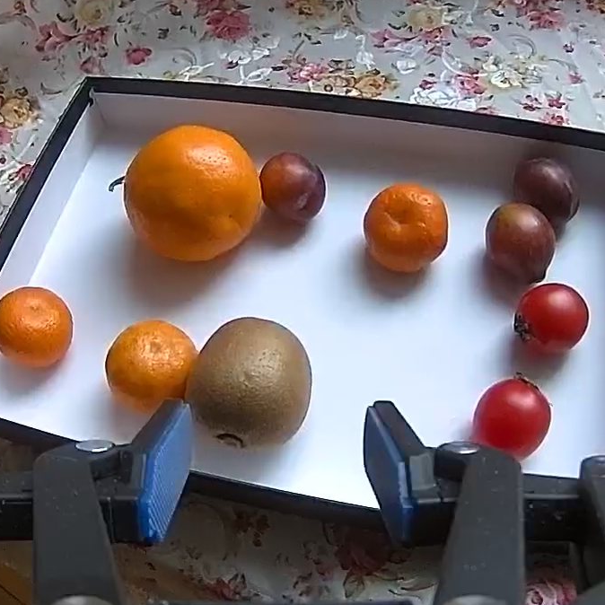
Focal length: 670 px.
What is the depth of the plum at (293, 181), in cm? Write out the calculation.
Actual size ≈ 3.5 cm
Opposite edges: (293, 153), (293, 222)
Apparent size = 222 - 153 = 69 px
Depth = focal length × actual size / apparent size = 670 × 3.5 / 69 = 34.0 cm
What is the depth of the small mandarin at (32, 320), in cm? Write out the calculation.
Actual size ≈ 3.9 cm
Opposite edges: (32, 286), (32, 369)
Apparent size = 369 - 286 = 83 px
Depth = focal length × actual size / apparent size = 670 × 3.9 / 83 = 31.5 cm
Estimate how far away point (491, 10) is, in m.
0.448
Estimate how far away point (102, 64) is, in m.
0.428
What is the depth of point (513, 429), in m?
0.253
